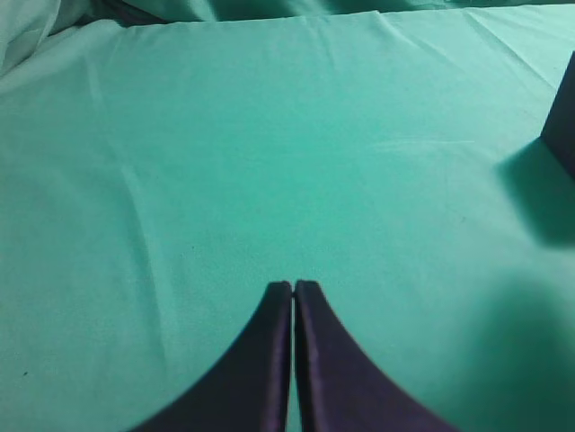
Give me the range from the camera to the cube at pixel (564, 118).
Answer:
~348 mm.
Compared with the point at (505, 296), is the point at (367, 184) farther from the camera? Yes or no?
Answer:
Yes.
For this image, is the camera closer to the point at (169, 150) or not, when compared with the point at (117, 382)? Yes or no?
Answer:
No.
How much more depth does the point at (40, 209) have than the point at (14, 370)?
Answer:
~92 mm.
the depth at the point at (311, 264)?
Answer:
~294 mm.
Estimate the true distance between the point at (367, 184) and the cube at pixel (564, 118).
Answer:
~161 mm.
